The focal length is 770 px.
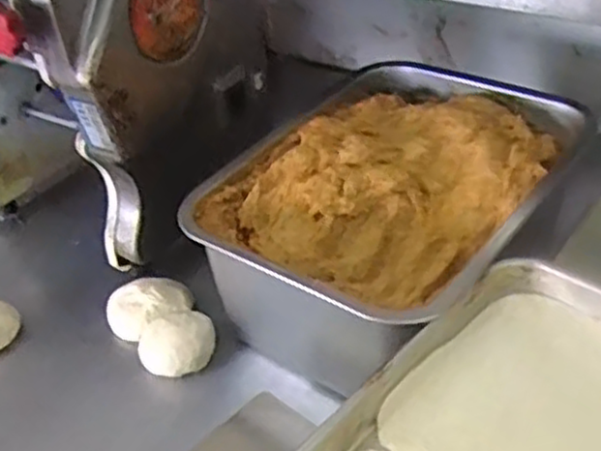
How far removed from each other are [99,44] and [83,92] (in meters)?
0.044

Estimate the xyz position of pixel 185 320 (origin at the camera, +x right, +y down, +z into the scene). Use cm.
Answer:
(-10.9, 9.0, 72.6)

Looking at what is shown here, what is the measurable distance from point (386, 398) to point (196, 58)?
41.0 centimetres

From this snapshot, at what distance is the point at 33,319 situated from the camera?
0.933 metres

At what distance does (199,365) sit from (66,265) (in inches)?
11.37

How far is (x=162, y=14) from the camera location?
2.321ft

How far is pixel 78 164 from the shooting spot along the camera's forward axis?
1038mm

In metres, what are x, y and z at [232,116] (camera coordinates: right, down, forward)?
(-0.076, -0.122, 0.859)

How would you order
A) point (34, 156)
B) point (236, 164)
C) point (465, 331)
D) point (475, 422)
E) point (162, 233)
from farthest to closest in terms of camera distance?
point (34, 156), point (162, 233), point (236, 164), point (465, 331), point (475, 422)

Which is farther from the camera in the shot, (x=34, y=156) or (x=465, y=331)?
(x=34, y=156)

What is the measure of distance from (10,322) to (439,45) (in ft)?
2.202

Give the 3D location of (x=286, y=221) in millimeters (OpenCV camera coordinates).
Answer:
(-12, -4, 697)

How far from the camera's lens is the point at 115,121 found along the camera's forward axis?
0.695 meters

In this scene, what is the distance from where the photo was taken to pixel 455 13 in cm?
104.7

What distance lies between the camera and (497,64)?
1.053m

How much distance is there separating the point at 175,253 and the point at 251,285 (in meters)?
0.165

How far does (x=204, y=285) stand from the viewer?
2.569 ft

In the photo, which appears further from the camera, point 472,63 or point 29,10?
point 472,63

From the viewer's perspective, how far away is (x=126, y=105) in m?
0.707

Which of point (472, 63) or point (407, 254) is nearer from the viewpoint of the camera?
point (407, 254)

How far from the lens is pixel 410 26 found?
109.9cm

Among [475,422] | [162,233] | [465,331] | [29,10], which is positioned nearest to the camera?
[475,422]

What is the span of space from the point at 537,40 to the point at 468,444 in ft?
2.179
